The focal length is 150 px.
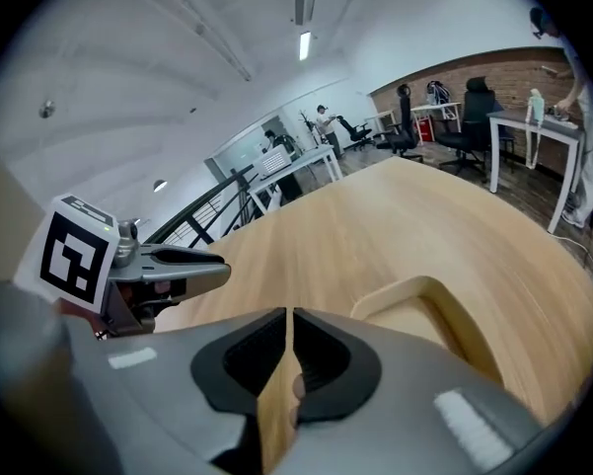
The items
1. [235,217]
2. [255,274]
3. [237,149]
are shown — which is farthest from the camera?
[237,149]

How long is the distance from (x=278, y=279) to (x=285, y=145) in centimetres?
189.9

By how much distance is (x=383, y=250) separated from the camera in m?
0.242

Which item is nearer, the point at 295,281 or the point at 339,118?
the point at 295,281

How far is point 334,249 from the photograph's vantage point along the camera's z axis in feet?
0.994

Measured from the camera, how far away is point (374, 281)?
0.209 m

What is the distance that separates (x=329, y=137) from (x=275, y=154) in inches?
114.37

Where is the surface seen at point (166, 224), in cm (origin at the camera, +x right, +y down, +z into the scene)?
(-81.5, -7.7, 74.2)

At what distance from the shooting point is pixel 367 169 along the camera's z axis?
1.710 ft

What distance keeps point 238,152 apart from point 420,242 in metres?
6.046

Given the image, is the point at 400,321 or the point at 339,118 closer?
the point at 400,321

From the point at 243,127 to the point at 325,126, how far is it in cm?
240.6

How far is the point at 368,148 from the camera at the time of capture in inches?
126.04

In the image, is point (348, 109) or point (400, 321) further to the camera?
point (348, 109)

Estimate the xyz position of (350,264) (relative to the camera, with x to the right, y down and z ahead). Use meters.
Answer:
(0.097, 0.048, 0.256)

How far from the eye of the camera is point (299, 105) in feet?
11.097

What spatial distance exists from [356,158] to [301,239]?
11.287 feet

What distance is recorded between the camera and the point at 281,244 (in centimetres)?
41.1

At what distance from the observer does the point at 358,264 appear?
9.76 inches

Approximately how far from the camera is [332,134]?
348.4 cm

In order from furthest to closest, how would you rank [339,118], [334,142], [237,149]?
1. [237,149]
2. [334,142]
3. [339,118]

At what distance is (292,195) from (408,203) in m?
2.634

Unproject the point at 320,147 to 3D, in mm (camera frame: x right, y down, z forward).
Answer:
(320, -1184, 1764)
